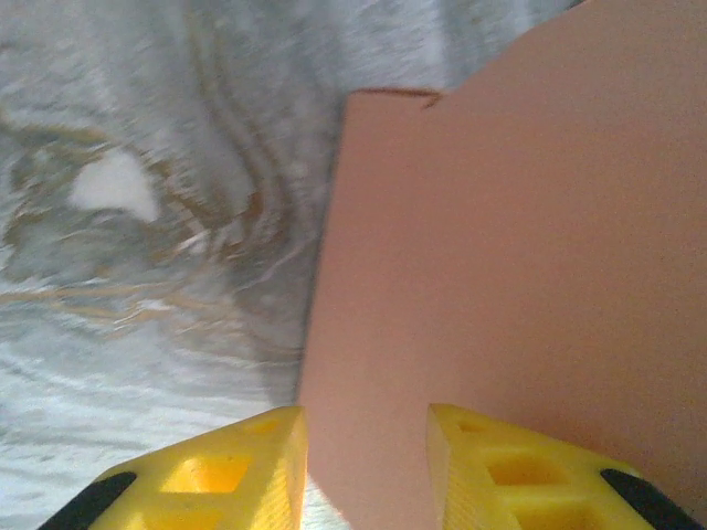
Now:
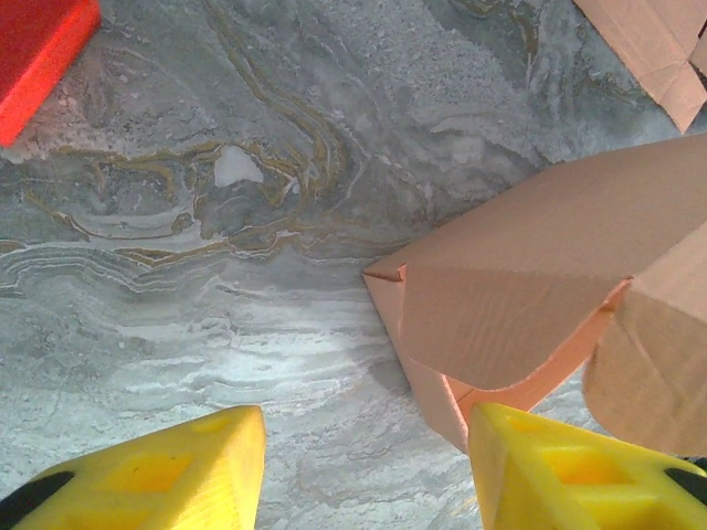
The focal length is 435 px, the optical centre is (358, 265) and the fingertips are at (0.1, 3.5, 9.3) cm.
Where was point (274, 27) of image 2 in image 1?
[269, 14]
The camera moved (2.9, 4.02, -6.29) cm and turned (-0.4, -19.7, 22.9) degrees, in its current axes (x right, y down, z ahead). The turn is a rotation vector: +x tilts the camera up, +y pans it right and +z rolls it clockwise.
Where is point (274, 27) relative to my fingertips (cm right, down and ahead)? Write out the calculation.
In image 1: (269, 14)
Lens distortion: small
With the camera's turn undone = (269, 14) rotated by (0.4, 19.7, -22.9) degrees = (329, 45)
Disparity in x = 329 - 274 = 55 px
Pixels from centre = 329 - 358 = -29 px
Depth = (focal length × move right - pixels from centre × move ahead) / disparity = (435 × 2.9 - (-29) × (-6.29)) / 55 = (1261.5 - 182.41) / 55 = 1079.09 / 55 = 19.6 cm
Right of the camera ≈ -3.8 cm
Down from the camera ≈ -10.9 cm
Offset = (right, down, depth) - fingertips = (-3.8, -10.9, 19.6) - (0.1, 3.5, 9.3) = (-3.9, -14.4, 10.3) cm
Would closing now pinch that exact spot? no
